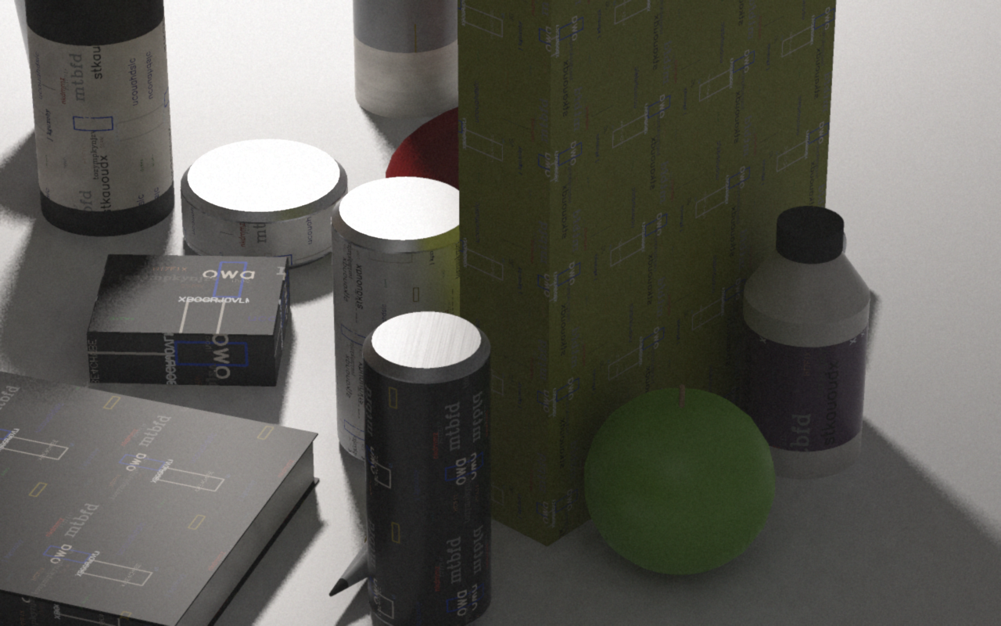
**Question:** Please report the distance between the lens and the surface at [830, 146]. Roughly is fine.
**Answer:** The camera's distance to the surface at [830, 146] comes out to 1.9m.

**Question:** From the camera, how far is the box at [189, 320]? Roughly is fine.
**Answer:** In camera coordinates, the box at [189, 320] has a depth of 1.6m.

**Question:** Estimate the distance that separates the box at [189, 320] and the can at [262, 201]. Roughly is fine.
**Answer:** As the crow flies, the box at [189, 320] to the can at [262, 201] is 0.1m.

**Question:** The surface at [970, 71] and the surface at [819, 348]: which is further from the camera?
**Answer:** Of the surface at [970, 71] and the surface at [819, 348], the one farther from the camera is the surface at [970, 71].

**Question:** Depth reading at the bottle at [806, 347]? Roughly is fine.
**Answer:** The bottle at [806, 347] appears at a camera distance of 1.5m.

